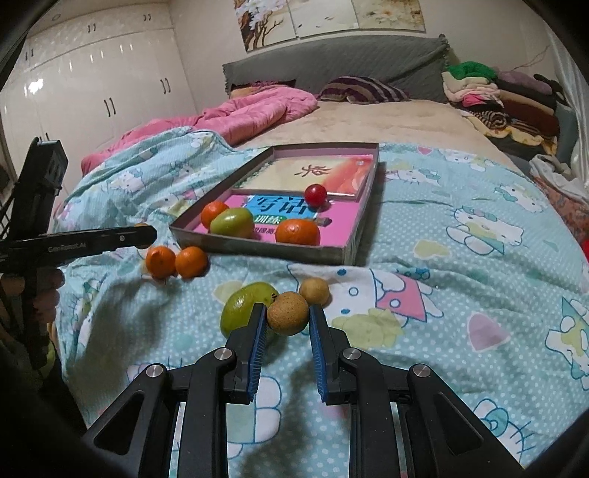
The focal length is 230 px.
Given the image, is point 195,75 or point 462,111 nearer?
point 462,111

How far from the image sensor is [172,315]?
190mm

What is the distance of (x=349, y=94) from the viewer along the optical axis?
4.118 feet

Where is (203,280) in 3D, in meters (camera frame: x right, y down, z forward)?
(-0.093, 0.041, 0.217)

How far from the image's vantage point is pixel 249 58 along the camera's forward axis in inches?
69.67

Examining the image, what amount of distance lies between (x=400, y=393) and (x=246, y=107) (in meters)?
1.42

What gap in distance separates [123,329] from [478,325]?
1.031 ft

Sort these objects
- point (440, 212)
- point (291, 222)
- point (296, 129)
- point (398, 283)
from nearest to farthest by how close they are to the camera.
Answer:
point (398, 283), point (291, 222), point (440, 212), point (296, 129)

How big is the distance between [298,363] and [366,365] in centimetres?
8.4

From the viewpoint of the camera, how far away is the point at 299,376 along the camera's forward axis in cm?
13.1

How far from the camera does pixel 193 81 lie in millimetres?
2241

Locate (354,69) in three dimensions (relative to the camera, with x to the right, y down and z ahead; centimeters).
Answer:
(50.9, -144.4, 150.1)

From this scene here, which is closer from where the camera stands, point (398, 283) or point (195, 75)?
point (398, 283)

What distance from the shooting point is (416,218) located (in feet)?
0.75

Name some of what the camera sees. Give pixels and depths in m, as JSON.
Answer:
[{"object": "pink quilt", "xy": [257, 113], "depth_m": 0.816}, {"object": "green fruit", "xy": [242, 309], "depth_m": 0.149}, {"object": "smaller brown fruit", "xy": [313, 291], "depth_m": 0.162}, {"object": "blue cat-print blanket", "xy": [442, 313], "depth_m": 0.130}]

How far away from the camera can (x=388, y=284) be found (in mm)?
153

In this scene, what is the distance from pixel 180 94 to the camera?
2237 millimetres

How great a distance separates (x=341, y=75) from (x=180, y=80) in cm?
204.8
